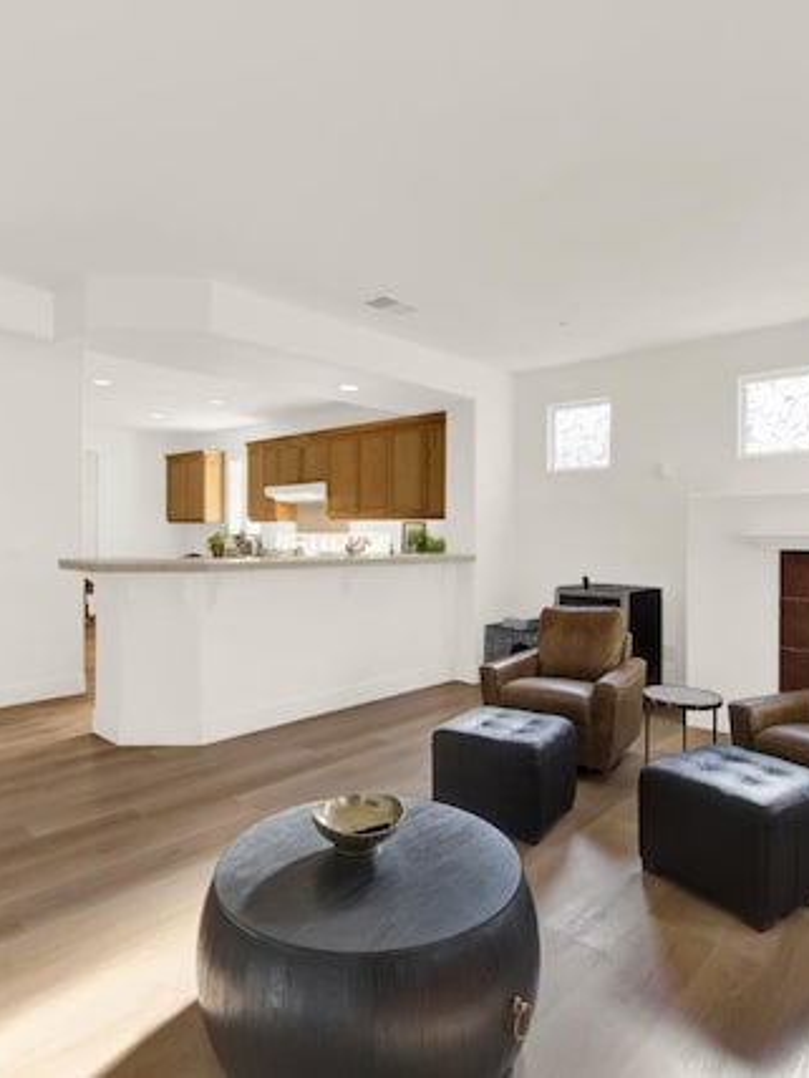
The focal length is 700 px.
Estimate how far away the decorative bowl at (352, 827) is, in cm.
192.5
